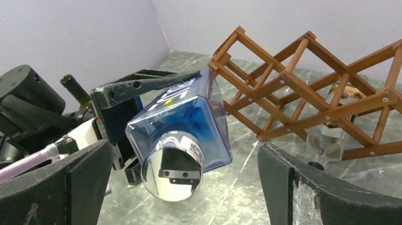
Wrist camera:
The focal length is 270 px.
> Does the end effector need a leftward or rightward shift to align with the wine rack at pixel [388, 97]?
Right
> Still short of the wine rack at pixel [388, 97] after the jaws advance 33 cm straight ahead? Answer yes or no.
No
